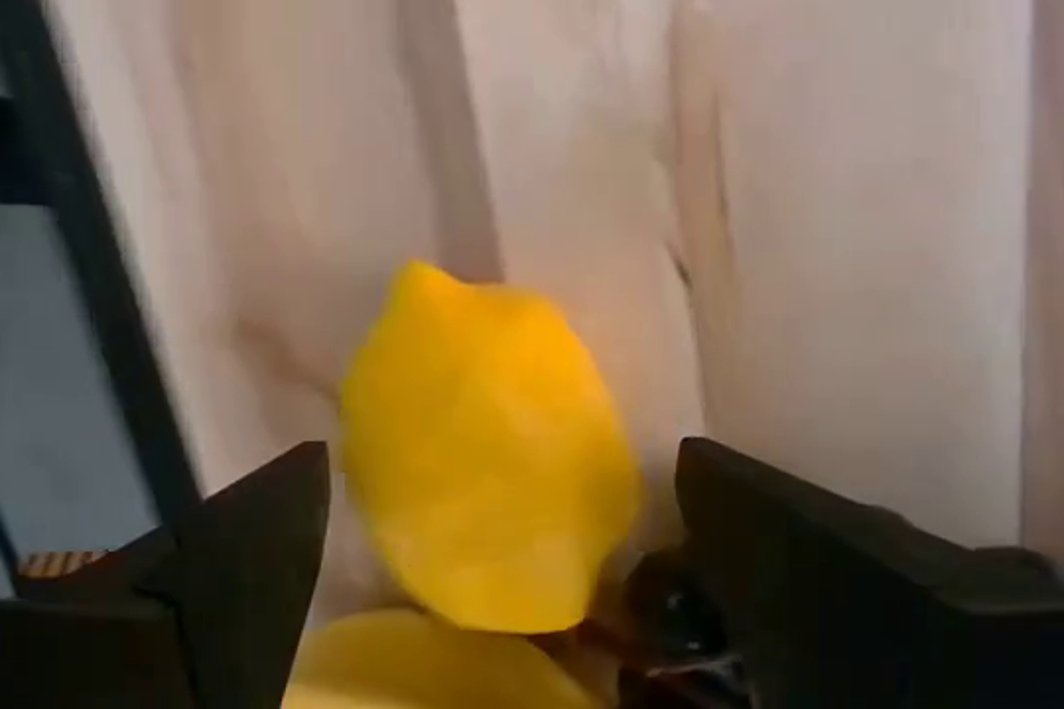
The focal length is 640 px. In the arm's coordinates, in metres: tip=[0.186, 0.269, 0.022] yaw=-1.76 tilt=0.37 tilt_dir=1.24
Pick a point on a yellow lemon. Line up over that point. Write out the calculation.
Yellow lemon: at (487, 453)
Going straight down, the gripper lands at: (521, 452)
Offset right in the image ≈ -0.006 m
Offset up in the image ≈ -0.001 m
Image right, in the arm's axes = (cos(yaw), sin(yaw)) = (cos(-1.76), sin(-1.76)) = (-0.188, -0.982)
Image up, in the arm's axes = (-sin(yaw), cos(yaw)) = (0.982, -0.188)
Move = offset right × image right + offset up × image up = -0.006 × (-0.188, -0.982) + (-0.001) × (0.982, -0.188) = (0.000, 0.006) m
Goal = tip + move = (0.186, 0.269) + (0.000, 0.006) = (0.186, 0.275) m
Distance to move = √(0.000² + 0.006²) = 0.006 m
Lined up to begin with (within 0.02 m)? 0.006 < 0.02, so yes
